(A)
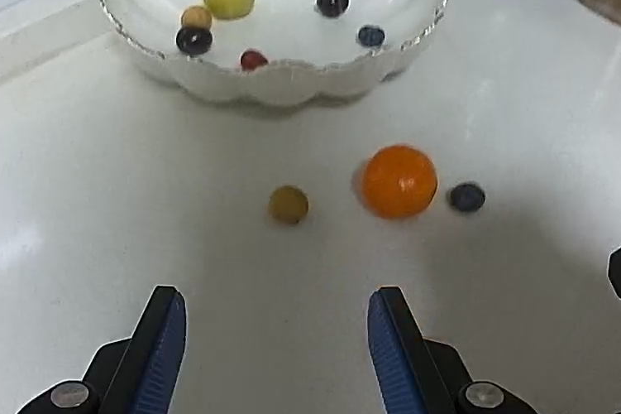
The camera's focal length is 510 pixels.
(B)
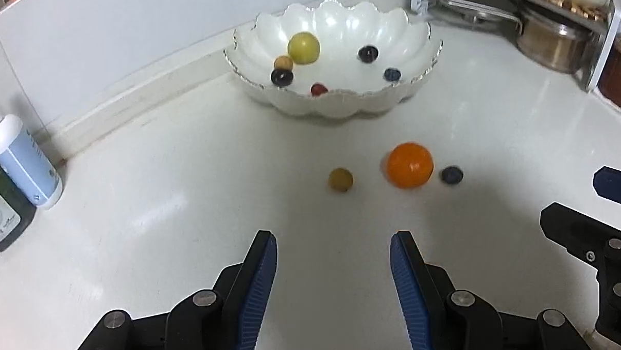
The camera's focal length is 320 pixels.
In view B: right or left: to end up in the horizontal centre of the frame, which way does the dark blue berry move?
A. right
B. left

B.

